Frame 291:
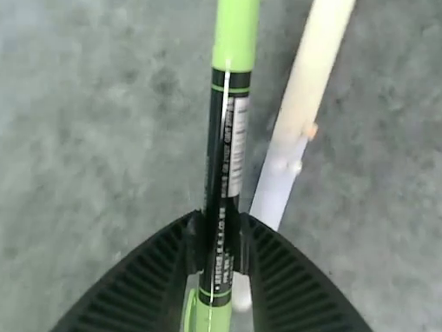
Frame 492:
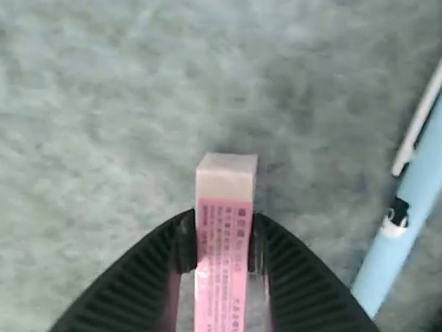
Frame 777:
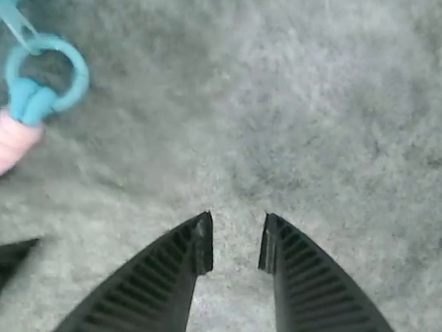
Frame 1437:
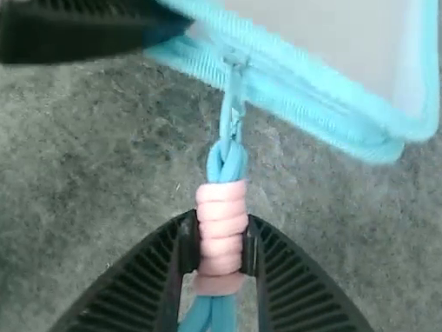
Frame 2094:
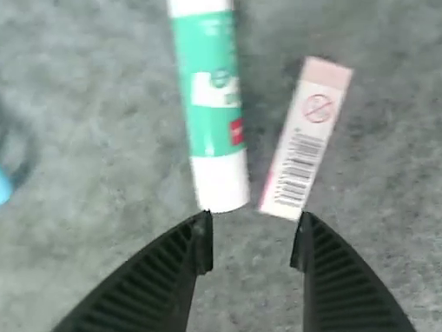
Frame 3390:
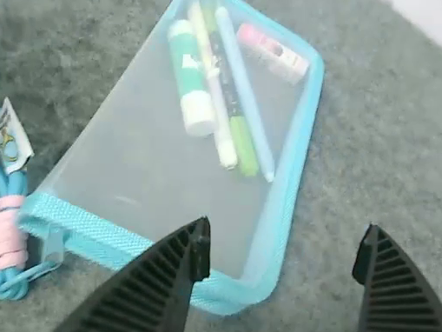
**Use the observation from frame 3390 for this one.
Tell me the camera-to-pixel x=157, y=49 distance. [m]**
~0.270 meters

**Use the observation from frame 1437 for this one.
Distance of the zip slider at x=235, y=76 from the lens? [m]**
~0.160 meters

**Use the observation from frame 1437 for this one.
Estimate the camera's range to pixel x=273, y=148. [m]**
~0.241 meters

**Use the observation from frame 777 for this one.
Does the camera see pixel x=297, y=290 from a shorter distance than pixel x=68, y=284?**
Yes

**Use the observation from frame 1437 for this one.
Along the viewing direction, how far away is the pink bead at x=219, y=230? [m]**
~0.126 meters

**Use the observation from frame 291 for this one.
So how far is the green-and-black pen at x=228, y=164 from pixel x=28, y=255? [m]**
~0.098 meters

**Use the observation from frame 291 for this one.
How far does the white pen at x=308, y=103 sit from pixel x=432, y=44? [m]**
~0.048 meters

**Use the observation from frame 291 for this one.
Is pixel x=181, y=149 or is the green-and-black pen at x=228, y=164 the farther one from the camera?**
Pixel x=181, y=149

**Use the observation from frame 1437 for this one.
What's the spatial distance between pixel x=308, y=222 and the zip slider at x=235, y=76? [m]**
~0.114 meters

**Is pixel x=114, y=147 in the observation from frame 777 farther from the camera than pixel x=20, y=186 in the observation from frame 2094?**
No

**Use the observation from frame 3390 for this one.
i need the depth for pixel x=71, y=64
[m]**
~0.248 meters

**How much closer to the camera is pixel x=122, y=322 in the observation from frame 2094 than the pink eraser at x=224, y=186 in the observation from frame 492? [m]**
0.021 meters

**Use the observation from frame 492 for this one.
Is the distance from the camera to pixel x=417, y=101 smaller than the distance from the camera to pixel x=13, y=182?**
Yes

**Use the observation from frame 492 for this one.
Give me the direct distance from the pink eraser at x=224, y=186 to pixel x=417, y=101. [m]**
~0.061 meters

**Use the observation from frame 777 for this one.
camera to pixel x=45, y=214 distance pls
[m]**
~0.146 meters

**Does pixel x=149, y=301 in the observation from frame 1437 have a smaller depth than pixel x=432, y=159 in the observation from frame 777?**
Yes

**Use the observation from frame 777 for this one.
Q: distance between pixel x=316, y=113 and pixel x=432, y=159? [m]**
~0.044 meters

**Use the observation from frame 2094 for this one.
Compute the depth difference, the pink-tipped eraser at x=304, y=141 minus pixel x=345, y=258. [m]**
~0.039 meters

